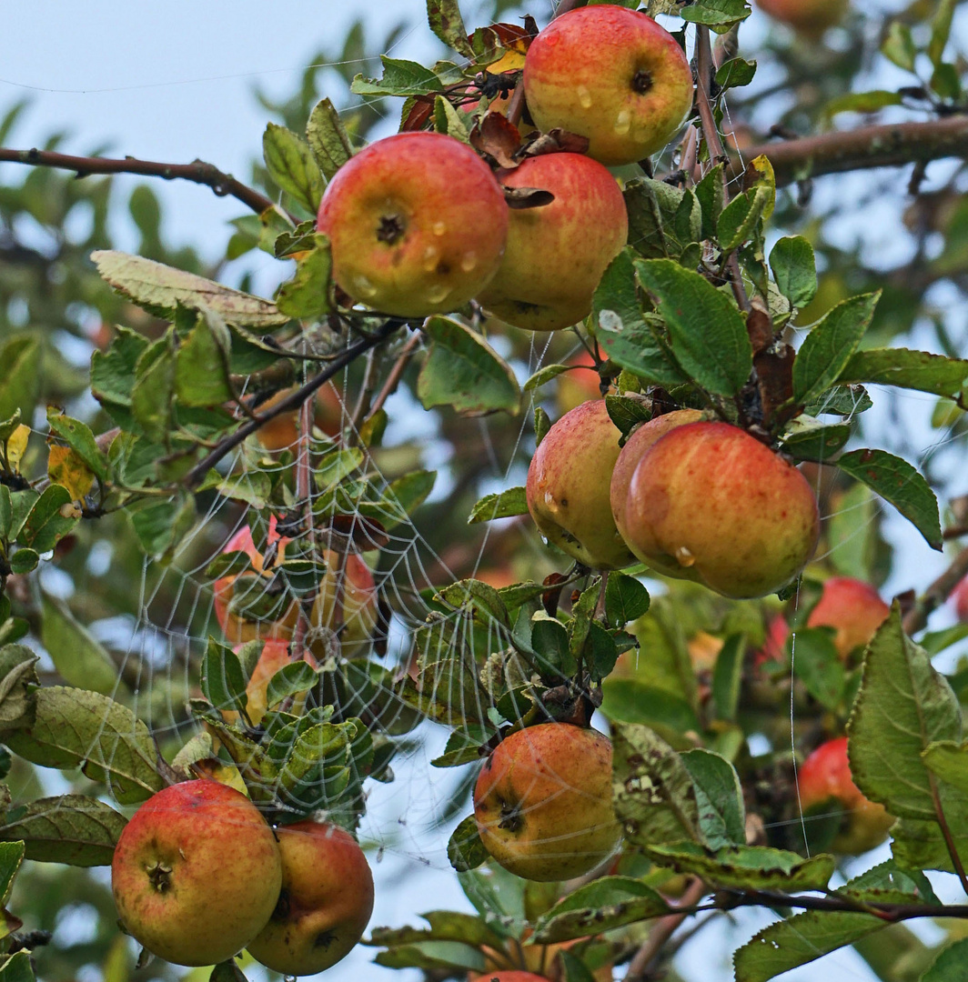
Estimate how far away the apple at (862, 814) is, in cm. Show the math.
Edge pixels: (813, 751), (871, 848)
True size: about 4.3 cm
Size in pixels = sqrt((871 - 813)^2 + (848 - 751)^2) = 113 px
Focal length: about 11270 px
Distance = focal length * true size / size in pixels = 11270 * 4.3 / 113 = 428.9 cm
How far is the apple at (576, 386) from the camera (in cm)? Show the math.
Edge pixels: (556, 393), (598, 375)
True size: about 2.5 cm
Size in pixels = sqrt((598 - 556)^2 + (393 - 375)^2) = 46 px
Distance = focal length * true size / size in pixels = 11270 * 2.5 / 46 = 612.5 cm
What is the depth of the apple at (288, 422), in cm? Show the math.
Edge pixels: (258, 409), (342, 409)
True size: about 4.0 cm
Size in pixels = 342 - 258 = 84 px
Distance = focal length * true size / size in pixels = 11270 * 4.0 / 84 = 536.7 cm
